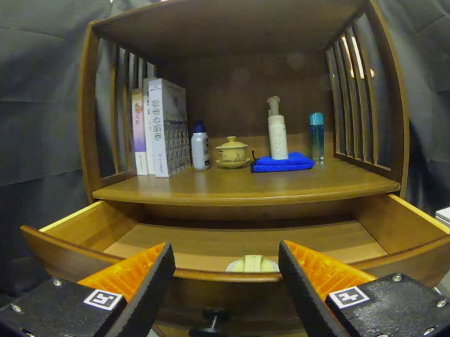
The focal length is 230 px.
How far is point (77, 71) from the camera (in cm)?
89.0
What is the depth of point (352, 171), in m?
0.413
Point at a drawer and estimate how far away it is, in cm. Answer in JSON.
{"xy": [374, 234], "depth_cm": 30.8}
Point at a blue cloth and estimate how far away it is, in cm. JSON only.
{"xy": [298, 162], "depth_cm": 49.5}
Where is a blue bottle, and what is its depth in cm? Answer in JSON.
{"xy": [317, 121], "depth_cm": 54.4}
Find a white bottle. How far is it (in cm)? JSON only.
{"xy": [200, 156], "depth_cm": 56.1}
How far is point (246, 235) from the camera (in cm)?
40.0
